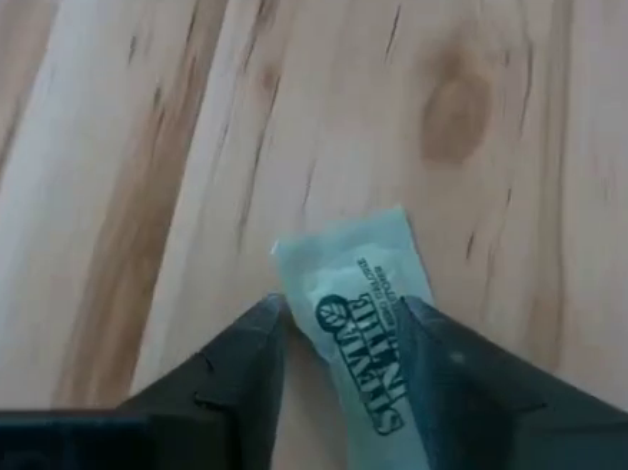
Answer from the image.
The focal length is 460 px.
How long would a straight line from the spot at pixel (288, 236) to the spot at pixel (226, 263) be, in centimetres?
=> 1.4 cm
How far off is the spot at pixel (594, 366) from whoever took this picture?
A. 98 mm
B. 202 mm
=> A.
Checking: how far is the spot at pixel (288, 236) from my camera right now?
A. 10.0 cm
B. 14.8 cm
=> A.
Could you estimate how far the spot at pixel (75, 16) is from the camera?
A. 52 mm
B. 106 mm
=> B.
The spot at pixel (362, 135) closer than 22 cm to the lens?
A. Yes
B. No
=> A.
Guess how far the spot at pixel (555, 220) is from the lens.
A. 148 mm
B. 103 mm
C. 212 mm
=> B.
